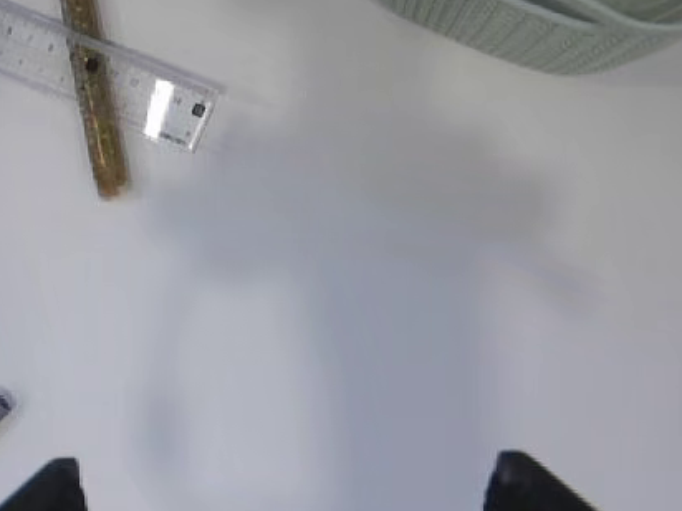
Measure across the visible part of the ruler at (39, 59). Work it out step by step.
Real size ≈ 3.0 cm
Opposite edges: (28, 85), (56, 20)
Apparent size = √((56 − 28)² + (85 − 20)²) = 71 px
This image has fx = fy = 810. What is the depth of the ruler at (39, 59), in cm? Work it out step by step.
Depth = focal length × real size ÷ apparent size = 810 × 3.0 ÷ 71 = 34.2 cm
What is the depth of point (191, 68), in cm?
35.8
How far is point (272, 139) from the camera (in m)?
0.357
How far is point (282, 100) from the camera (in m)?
0.358
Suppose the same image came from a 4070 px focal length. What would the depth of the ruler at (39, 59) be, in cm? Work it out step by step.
Depth = focal length × real size ÷ apparent size = 4070 × 3.0 ÷ 71 = 172.0 cm
